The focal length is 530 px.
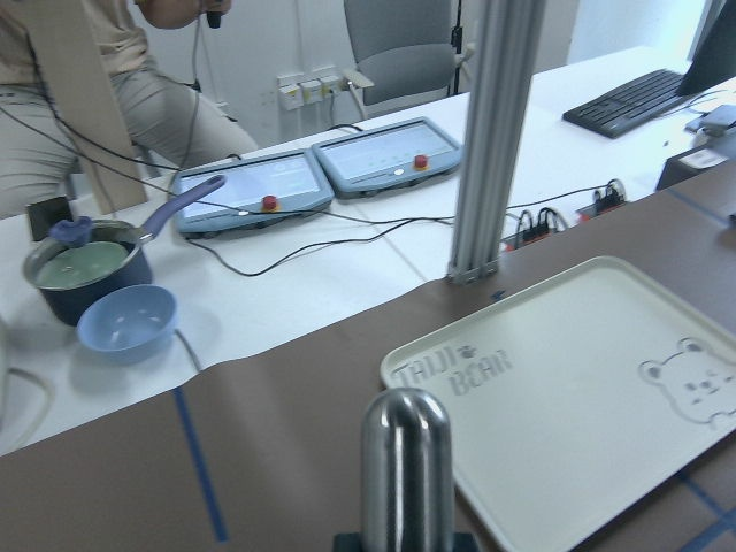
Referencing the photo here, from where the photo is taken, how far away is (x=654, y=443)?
1.743 feet

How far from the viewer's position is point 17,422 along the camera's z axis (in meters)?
0.677

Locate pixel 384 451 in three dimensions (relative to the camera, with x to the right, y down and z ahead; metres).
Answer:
(0.004, 0.044, 0.137)

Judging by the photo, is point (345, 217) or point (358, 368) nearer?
point (358, 368)

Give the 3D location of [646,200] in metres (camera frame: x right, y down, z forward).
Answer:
(0.448, -0.126, 0.861)

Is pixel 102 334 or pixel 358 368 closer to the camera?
pixel 358 368

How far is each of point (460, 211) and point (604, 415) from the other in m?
0.280

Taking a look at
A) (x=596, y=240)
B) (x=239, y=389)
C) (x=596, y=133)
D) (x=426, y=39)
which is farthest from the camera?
(x=426, y=39)

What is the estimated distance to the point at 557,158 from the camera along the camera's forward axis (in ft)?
3.864

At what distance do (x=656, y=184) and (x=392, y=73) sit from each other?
1.260 metres

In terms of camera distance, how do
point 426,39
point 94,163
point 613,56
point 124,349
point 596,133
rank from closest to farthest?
point 124,349
point 94,163
point 596,133
point 613,56
point 426,39

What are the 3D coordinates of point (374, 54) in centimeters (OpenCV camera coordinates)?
(2.2, -87.6, 208.6)

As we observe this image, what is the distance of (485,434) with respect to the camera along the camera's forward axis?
0.545 meters

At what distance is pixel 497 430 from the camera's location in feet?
1.799

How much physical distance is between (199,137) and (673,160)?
1043 millimetres

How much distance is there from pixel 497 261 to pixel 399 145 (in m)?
0.552

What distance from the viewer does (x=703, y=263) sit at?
0.739 meters

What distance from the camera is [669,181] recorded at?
40.64 inches

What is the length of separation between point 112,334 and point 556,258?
0.639m

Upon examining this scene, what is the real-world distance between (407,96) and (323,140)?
1100 millimetres

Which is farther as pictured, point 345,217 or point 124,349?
point 345,217

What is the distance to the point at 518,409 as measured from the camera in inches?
22.28

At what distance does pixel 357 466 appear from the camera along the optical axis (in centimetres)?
52.1
